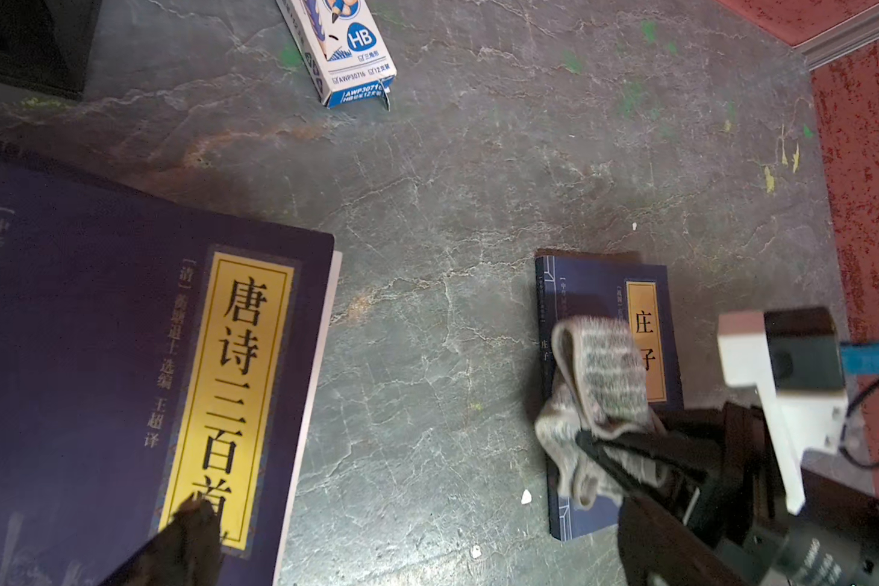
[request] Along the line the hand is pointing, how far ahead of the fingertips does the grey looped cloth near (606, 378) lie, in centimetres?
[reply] 15.1 centimetres
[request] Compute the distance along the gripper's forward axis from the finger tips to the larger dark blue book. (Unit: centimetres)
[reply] 4.5 centimetres
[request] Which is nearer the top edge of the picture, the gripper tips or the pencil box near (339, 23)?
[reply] the pencil box near (339, 23)
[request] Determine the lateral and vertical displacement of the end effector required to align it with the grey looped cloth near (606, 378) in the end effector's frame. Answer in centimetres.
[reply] 12.3 centimetres right / 8.3 centimetres down
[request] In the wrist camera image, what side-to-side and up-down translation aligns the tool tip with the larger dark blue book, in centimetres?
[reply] 12.5 centimetres left / 0.7 centimetres up
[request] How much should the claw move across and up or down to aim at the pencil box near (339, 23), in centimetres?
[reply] 4.7 centimetres left / 11.0 centimetres up
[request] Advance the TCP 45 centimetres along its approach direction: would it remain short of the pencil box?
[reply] no
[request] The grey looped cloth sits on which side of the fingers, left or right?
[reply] right
